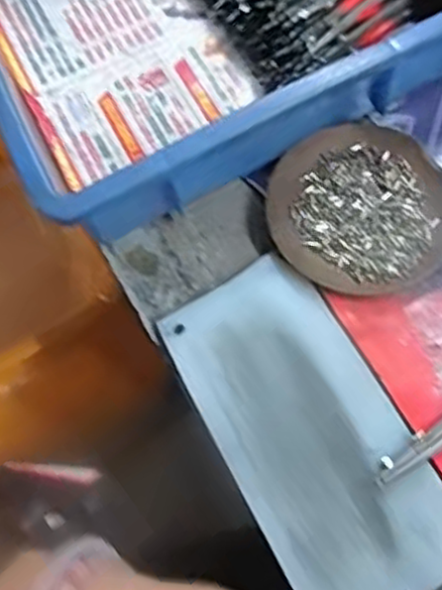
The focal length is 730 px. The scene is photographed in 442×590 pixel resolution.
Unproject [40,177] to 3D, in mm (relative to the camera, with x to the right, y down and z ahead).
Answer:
(-92, -62, 384)

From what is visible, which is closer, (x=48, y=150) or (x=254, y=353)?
(x=254, y=353)

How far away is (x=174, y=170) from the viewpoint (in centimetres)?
39.7

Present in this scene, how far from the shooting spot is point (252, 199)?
1.532 ft

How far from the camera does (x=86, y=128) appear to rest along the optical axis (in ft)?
1.620

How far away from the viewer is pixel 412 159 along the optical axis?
0.457 m

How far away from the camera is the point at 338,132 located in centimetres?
46.2

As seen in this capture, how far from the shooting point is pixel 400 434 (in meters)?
0.397

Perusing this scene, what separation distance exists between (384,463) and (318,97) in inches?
8.12

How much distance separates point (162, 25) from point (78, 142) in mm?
113

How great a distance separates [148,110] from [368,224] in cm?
17.2

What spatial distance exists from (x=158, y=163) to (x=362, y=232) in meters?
0.135

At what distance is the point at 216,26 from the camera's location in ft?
1.672

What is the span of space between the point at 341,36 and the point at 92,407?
428 mm

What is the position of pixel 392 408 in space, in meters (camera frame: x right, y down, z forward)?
(0.096, 0.062, 0.405)

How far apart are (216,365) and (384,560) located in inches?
5.31

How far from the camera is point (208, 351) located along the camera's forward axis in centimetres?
42.7

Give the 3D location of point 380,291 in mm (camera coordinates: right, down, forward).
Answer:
(95, -3, 428)

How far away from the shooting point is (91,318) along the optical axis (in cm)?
61.7
